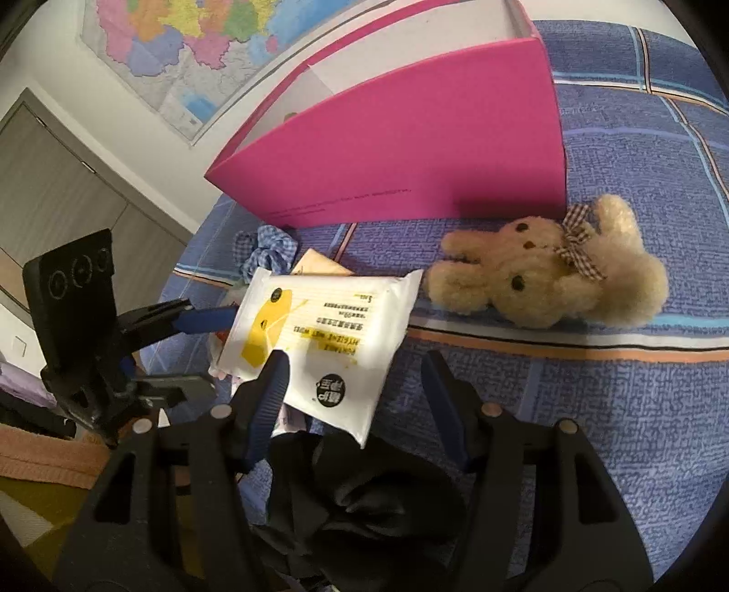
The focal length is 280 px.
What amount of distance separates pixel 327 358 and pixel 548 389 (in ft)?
0.36

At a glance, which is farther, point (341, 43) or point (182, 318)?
point (341, 43)

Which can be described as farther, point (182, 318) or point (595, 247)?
point (182, 318)

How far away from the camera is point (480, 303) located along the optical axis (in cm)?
13.4

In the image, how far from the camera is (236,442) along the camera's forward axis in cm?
6.9

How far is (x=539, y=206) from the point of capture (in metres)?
0.14

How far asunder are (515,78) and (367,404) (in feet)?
0.48

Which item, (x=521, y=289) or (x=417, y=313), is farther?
(x=417, y=313)

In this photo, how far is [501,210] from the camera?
15.5cm

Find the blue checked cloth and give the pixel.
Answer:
[638, 410]

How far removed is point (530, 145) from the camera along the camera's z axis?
0.10m

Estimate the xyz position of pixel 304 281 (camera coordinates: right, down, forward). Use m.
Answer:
(-0.031, -0.003, 0.169)

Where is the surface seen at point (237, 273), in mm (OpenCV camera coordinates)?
(-147, -16, 334)

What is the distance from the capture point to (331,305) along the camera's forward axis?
0.15 meters

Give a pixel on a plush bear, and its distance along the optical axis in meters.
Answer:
(547, 269), 0.102 meters

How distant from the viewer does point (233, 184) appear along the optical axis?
240 mm

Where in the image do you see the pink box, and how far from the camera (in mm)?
(410, 137), 128 mm

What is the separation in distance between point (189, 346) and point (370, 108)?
344 mm

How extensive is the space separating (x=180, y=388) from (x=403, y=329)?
0.396ft

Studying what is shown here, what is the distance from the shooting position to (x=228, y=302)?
25.2cm
